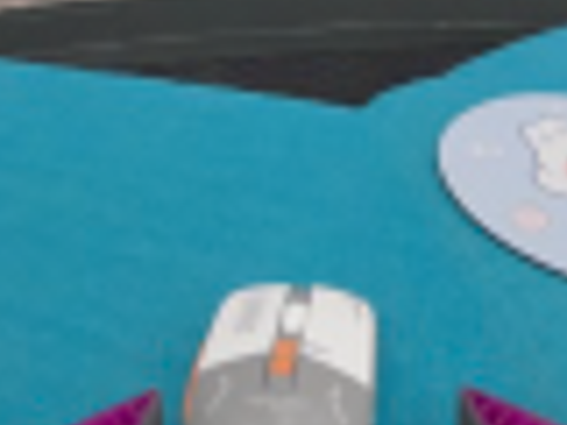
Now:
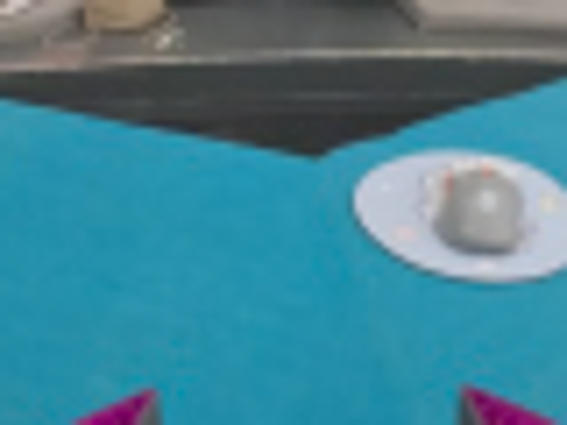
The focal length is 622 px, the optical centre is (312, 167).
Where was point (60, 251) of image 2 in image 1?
out of view
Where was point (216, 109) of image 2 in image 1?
[201, 49]
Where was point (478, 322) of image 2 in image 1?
out of view
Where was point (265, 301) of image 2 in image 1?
hidden
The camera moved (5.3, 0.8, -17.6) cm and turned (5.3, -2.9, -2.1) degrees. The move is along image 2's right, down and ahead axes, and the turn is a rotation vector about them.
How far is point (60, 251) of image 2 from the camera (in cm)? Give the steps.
Match in image 1: out of view, so can't triangulate
Estimated depth ~ 44.9 cm
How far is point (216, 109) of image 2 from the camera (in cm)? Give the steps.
Match in image 1: (201, 49)
Lens distortion: small
Without the rotation = (201, 49) rotated by (-5.3, 2.9, 2.1) degrees = (238, 105)
Shift in x = 238 - 216 = 22 px
Pixels from centre = 238 - 312 = -74 px
Depth = (focal length * move right - pixels from centre * move ahead) / shift = (622 * 5.3 - (-74) * (-17.6)) / 22 = (3296.6 - 1302.4) / 22 = 1994.2 / 22 = 90.6 cm
